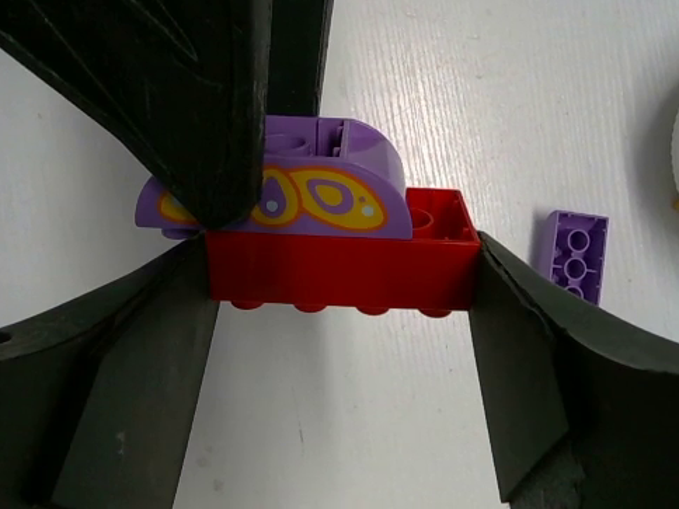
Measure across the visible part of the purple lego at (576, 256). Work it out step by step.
Actual size: about 3.6 cm
Opposite edges: (539, 251), (603, 261)
Size in pixels = sqrt((603 - 539)^2 + (261 - 251)^2) = 65 px
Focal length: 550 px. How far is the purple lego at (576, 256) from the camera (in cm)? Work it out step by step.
Depth = focal length * actual size / size in pixels = 550 * 3.6 / 65 = 30.5 cm
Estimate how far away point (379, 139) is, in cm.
14.5
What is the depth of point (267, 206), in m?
0.123
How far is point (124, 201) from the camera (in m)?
0.309
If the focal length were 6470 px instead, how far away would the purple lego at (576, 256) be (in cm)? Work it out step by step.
Depth = focal length * actual size / size in pixels = 6470 * 3.6 / 65 = 358.3 cm
